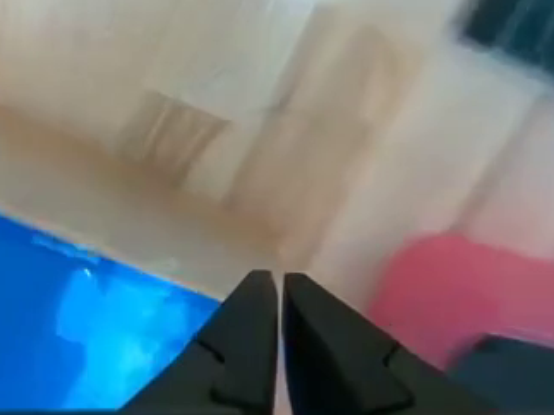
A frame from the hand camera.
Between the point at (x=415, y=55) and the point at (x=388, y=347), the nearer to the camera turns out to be the point at (x=388, y=347).
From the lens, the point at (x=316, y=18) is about 181 millimeters away.
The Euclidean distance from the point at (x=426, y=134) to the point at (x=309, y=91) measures 46 millimeters.
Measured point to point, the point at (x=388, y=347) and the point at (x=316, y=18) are 133 millimeters apart.
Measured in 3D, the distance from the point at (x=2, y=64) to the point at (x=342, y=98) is 116 millimeters.
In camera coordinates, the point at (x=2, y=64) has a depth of 178 millimeters.
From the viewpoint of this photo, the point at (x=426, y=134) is 204 millimeters away.
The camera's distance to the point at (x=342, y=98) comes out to 195 millimeters.
